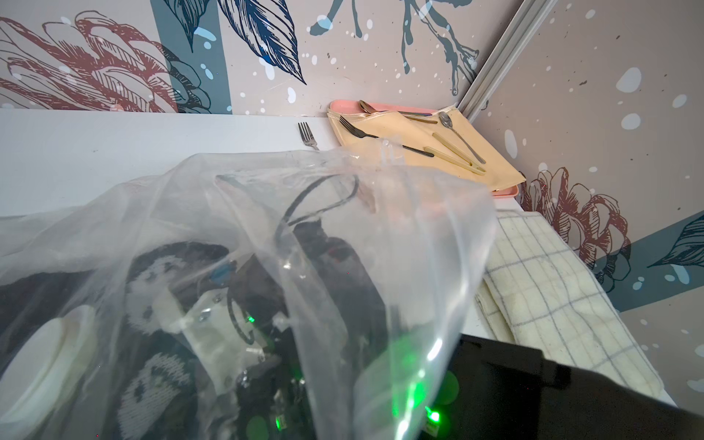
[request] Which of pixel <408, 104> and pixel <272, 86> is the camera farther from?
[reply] pixel <408, 104>
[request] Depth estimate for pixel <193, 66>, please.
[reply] approximately 40.5 cm
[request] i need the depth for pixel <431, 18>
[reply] approximately 49.1 cm
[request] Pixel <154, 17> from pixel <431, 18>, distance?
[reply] approximately 47.3 cm
